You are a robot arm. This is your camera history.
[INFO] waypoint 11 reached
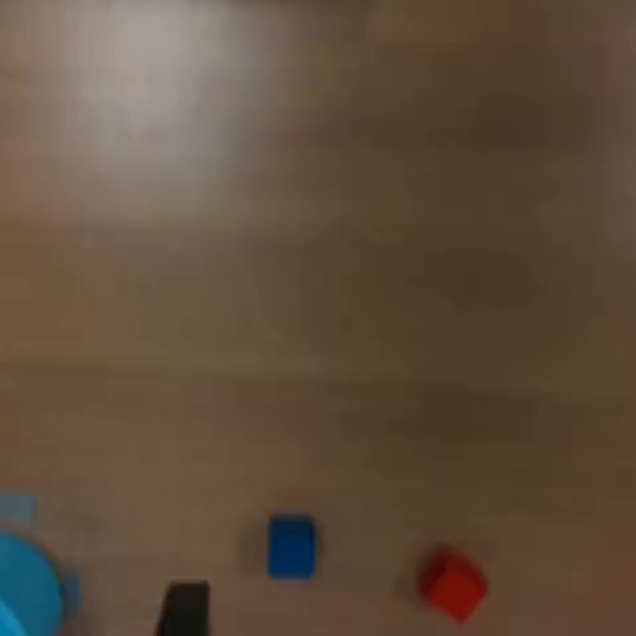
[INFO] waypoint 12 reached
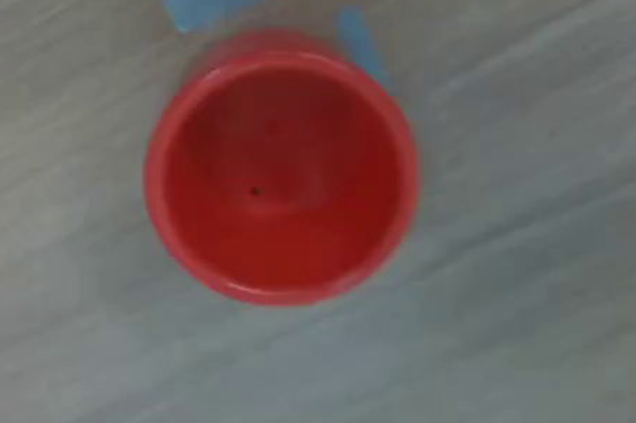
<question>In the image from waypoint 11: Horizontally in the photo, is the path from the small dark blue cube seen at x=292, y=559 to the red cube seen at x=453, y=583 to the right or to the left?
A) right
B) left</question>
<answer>A) right</answer>
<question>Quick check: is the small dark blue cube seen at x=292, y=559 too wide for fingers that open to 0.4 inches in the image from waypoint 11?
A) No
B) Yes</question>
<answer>B) Yes</answer>
